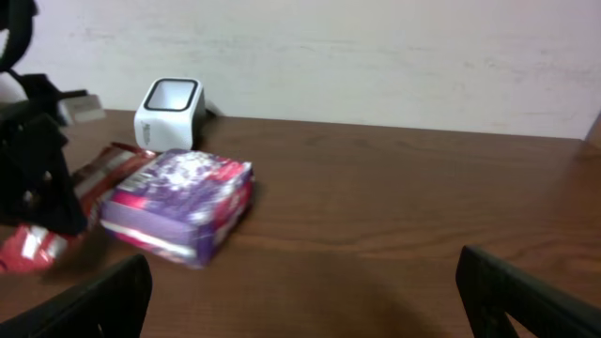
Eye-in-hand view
Q1. Checking: how far is the white barcode scanner at pixel (170, 114) from my camera right now?
Options: 0.455 meters | 0.245 meters
A1. 0.455 meters

Q2. Estimate the purple snack pack at pixel (174, 207)'s real width, not how big it looks in the image.
Options: 1.042 meters | 0.506 meters | 0.246 meters | 0.120 meters
A2. 0.120 meters

Q3. Find the distance between the purple snack pack at pixel (174, 207) and the camera.
Options: 0.280 meters | 0.939 meters | 1.721 meters | 0.513 meters
A3. 0.280 meters

